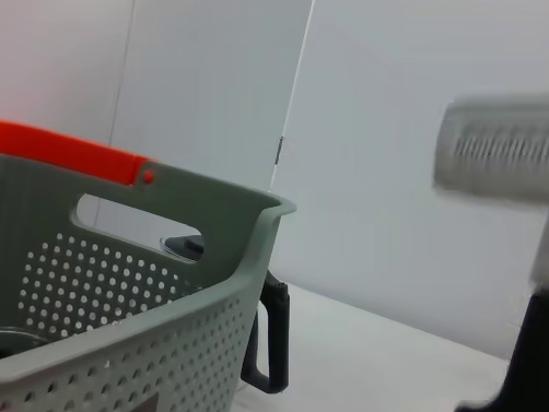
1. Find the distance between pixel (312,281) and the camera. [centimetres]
100.6
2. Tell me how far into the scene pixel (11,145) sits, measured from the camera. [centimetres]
49.4
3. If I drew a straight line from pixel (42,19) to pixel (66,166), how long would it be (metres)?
0.123
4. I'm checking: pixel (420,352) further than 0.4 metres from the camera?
yes
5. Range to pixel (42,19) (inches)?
20.5
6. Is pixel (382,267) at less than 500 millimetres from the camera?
no
